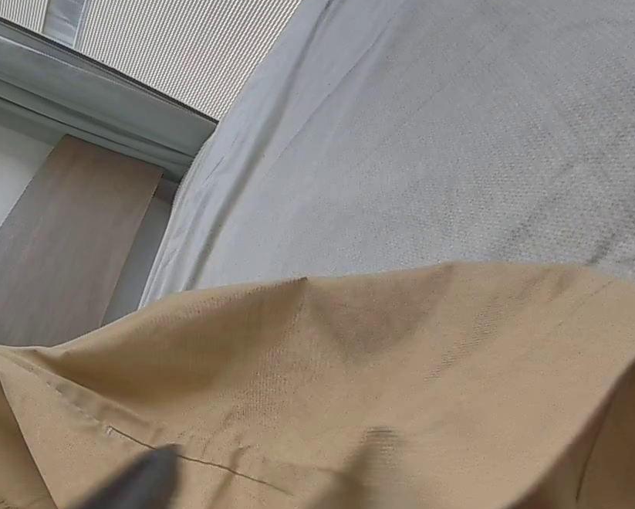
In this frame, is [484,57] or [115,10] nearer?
[484,57]

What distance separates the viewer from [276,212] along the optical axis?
1.335 ft

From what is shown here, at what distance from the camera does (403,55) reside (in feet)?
0.968

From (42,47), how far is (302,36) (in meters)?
1.034

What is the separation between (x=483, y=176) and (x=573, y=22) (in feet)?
0.291

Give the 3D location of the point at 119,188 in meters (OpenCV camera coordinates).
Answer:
(-0.661, -0.221, 1.227)

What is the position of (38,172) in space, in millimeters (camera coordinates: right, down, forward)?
(-899, -263, 1095)

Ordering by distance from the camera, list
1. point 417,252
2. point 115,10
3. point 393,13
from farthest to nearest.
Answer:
point 115,10 > point 393,13 > point 417,252

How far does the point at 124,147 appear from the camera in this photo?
1.256 metres

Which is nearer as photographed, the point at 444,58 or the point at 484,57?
the point at 484,57

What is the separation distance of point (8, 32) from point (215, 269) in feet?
4.235

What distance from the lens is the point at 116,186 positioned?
1226 mm

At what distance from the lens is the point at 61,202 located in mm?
1091

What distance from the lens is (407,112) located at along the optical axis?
0.262 metres

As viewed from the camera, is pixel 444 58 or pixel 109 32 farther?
pixel 109 32

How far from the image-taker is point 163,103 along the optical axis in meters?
1.178

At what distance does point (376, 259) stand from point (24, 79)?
1341 millimetres

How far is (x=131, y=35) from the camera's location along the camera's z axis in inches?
43.03

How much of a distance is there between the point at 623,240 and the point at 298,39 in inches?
28.13

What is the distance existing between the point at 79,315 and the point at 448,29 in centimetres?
106.9

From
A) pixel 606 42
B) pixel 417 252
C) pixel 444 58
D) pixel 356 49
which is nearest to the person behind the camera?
pixel 606 42

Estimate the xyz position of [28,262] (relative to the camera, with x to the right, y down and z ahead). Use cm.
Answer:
(-80.5, 2.7, 95.0)

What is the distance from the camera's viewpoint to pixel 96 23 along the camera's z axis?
1.060m
